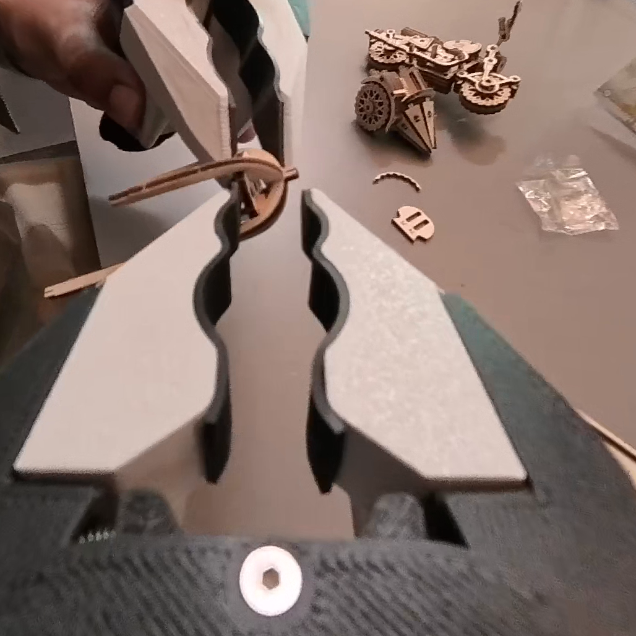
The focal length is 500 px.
Tell me how far it is between point [348, 184] and the plastic bag at [567, 201].
(A) 0.157 m (B) 0.092 m (C) 0.032 m (D) 0.054 m
-> (A)
Depth of the plastic bag at [567, 201] from the viewer?
(A) 0.360 m (B) 1.713 m (C) 0.165 m (D) 0.785 m
-> (A)
What's the camera's distance to point [338, 151]?
(A) 0.059 m (B) 0.107 m (C) 0.192 m (D) 0.346 m
-> (D)
How much deeper does the wooden motorcycle model at [438, 66] sit in the image than point [432, 434]?
(A) 0.283 m (B) 0.512 m
-> (A)
